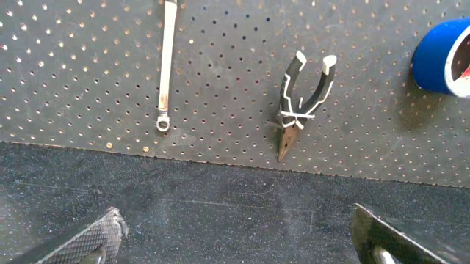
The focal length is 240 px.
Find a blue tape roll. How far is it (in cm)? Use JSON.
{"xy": [443, 56], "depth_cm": 28.2}
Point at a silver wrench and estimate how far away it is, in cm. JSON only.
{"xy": [167, 66], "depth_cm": 31.4}
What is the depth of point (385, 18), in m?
0.302
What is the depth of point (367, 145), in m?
0.374
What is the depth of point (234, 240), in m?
0.271
